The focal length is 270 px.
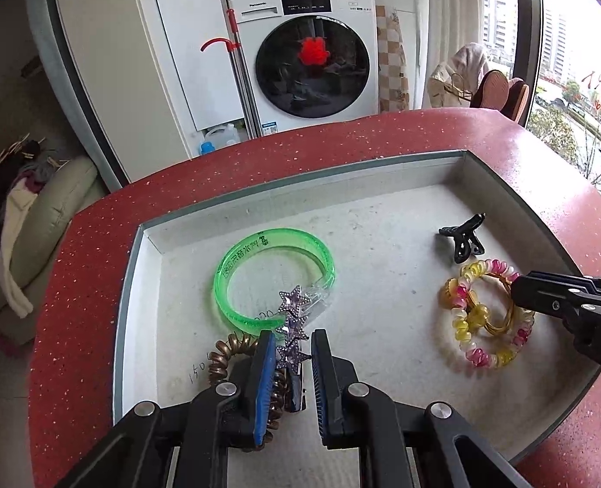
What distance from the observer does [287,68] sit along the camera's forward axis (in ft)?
3.064

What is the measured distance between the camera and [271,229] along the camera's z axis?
17.9 centimetres

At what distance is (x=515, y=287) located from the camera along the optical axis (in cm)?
12.1

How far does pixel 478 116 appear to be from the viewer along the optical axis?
0.342m

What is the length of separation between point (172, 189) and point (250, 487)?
287 millimetres

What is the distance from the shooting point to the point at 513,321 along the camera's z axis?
4.76 inches

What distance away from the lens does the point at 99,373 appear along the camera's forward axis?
13.7cm

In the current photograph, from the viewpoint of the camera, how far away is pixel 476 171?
0.639 feet

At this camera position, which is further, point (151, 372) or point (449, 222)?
point (449, 222)

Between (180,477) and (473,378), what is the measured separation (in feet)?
0.469

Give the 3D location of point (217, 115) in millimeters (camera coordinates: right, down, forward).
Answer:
(-361, -578, 1051)

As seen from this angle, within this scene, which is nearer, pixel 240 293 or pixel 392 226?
pixel 240 293

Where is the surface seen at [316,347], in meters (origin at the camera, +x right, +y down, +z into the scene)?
(0.006, 0.040, 0.098)

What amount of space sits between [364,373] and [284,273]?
80 mm

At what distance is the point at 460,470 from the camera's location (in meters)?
0.037

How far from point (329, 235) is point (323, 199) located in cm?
3.3

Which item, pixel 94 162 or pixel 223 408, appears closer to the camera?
pixel 223 408

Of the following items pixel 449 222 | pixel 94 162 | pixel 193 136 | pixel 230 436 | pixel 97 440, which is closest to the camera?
pixel 230 436

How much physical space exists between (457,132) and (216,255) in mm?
343

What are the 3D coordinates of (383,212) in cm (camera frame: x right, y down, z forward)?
(6.4, -2.5, 20.0)

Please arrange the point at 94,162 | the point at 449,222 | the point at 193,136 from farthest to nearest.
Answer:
the point at 193,136 → the point at 94,162 → the point at 449,222

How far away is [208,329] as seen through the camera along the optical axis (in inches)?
5.90

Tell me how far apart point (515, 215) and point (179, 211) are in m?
0.259
